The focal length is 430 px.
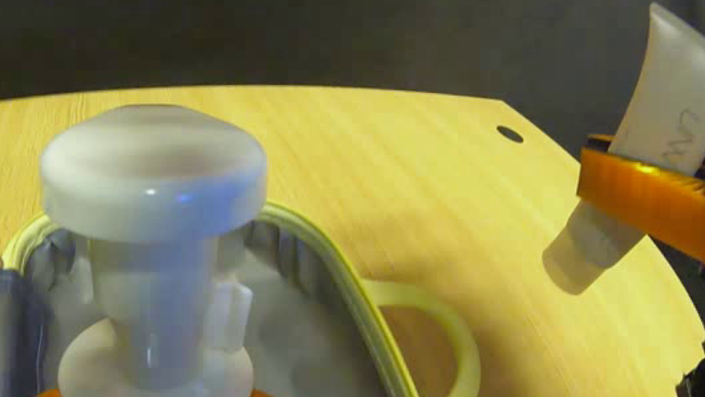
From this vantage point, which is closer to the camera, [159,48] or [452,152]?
[159,48]

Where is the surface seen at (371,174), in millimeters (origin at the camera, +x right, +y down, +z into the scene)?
(24, -33, 535)

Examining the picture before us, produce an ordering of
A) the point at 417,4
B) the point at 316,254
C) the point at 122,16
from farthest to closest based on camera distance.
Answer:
the point at 417,4 → the point at 122,16 → the point at 316,254

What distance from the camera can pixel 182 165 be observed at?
0.062 metres

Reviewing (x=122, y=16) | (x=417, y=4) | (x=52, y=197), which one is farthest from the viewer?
(x=417, y=4)

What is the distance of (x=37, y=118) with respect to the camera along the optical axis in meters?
0.450

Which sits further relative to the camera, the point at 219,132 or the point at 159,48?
the point at 159,48

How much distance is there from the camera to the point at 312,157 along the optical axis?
52.8 cm

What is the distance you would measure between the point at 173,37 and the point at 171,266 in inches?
20.36

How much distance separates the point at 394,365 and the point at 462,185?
391mm

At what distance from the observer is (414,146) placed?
2.043 ft

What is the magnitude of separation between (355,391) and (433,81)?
67.4 cm

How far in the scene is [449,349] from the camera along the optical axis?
345 mm

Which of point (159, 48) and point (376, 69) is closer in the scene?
point (159, 48)

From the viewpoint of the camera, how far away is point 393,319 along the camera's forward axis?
13.72 inches

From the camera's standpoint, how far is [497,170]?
2.103ft

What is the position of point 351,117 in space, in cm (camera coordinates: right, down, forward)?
(0.3, -13.5, 63.3)

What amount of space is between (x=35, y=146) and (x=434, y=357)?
513 millimetres

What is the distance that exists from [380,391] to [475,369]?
5.87 inches

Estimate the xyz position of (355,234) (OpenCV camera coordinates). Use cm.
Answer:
(0.3, 4.1, 43.7)

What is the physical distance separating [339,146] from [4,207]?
417mm

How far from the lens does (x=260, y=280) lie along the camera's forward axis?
31.1 centimetres

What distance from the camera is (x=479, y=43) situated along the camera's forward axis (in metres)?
0.751
